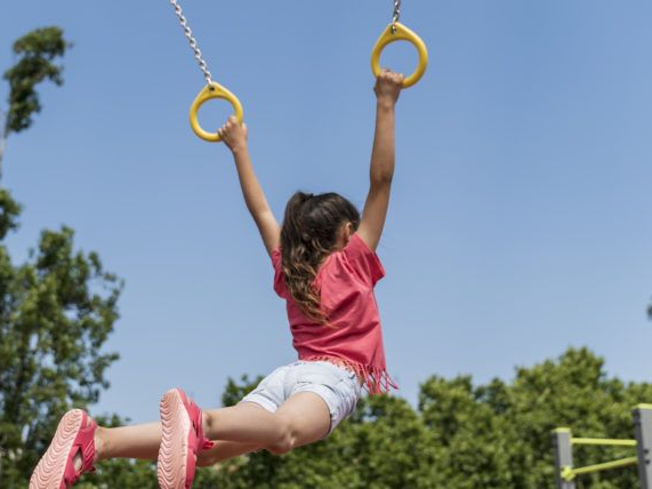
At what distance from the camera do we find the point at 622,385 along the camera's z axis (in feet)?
63.8

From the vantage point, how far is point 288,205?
3.50 meters

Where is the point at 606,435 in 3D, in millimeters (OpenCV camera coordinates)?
(4915, 3347, 17709)

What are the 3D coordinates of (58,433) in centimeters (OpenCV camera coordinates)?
(-73, 51, 278)

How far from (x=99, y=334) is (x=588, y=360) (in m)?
10.4

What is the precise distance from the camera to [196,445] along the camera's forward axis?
2.67m

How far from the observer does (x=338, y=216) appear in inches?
134

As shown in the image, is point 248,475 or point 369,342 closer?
point 369,342

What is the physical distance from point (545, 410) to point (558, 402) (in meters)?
0.31

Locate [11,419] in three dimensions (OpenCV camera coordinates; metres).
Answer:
(-4.49, 2.51, 14.63)

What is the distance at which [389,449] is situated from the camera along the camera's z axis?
15609 mm

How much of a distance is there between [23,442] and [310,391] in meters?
12.6

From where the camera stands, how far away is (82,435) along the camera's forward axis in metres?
2.75

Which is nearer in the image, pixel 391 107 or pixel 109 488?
pixel 391 107

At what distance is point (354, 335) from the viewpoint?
10.9 ft

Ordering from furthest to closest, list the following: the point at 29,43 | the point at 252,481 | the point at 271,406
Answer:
1. the point at 29,43
2. the point at 252,481
3. the point at 271,406

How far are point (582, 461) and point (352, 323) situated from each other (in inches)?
594

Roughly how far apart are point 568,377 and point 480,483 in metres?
4.74

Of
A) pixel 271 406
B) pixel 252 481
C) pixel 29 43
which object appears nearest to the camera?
pixel 271 406

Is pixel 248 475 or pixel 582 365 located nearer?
pixel 248 475

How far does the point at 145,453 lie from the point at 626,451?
50.5 ft

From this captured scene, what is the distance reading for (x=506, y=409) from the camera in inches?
767

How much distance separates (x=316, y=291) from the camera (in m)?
3.30
